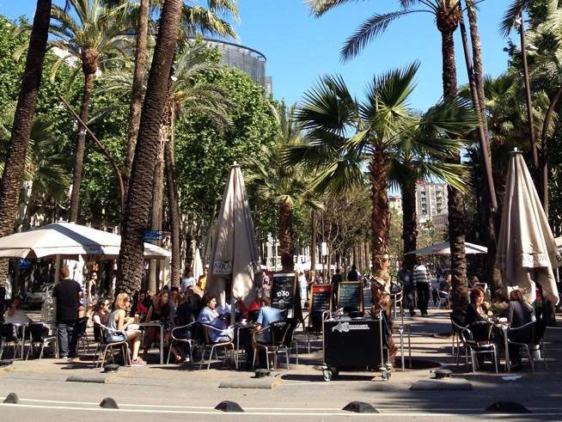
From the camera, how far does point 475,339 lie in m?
10.7

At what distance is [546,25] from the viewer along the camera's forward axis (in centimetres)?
2134

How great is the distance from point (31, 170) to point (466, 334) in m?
20.2

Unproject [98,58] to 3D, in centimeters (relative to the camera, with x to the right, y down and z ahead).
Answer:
(-693, -578, 2484)

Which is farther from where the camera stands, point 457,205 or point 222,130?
point 222,130

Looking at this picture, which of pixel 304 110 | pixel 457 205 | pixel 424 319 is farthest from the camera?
pixel 424 319

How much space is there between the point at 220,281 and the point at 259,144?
22169 millimetres

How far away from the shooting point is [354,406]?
7879 millimetres

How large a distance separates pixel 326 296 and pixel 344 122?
6.09m

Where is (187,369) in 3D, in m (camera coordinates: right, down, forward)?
(-1.68, 2.85, 11.78)

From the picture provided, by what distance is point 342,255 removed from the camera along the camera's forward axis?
2525 inches

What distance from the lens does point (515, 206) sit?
1203cm

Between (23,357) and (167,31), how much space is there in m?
7.35

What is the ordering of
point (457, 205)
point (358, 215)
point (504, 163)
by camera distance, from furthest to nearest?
1. point (358, 215)
2. point (504, 163)
3. point (457, 205)

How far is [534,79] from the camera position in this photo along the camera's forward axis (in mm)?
21922

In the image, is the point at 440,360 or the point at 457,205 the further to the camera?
the point at 457,205

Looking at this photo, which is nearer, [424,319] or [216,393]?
[216,393]

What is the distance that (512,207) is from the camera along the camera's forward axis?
1206 cm

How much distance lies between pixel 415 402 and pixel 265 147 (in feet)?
71.4

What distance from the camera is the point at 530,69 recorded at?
21.7 m

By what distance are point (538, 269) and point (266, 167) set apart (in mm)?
18270

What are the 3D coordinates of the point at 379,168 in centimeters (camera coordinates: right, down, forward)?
(176, -75, 1168)

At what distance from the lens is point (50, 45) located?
969 inches
